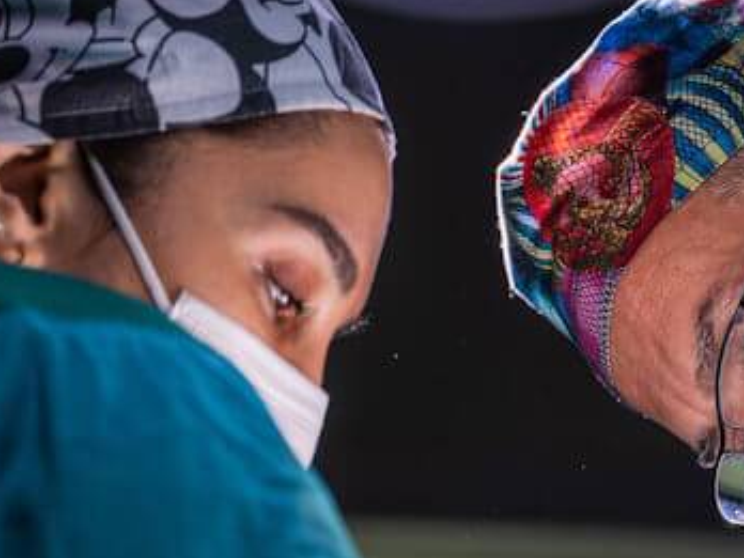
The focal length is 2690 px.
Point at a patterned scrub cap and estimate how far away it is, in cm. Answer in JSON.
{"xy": [663, 129], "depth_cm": 109.9}
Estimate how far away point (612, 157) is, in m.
1.102
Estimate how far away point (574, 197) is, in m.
1.109
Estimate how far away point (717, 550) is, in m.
1.453
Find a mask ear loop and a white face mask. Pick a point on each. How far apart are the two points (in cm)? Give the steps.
Mask ear loop: at (127, 231), depth: about 86.9 cm
White face mask: at (229, 341), depth: about 87.9 cm
Gap across the image: about 4.8 cm
Depth gap = 87.9 - 86.9 = 1.0 cm
Straight-line distance = sqrt(gap across the image^2 + depth gap^2) = sqrt(4.8^2 + 1.0^2) = 4.9 cm
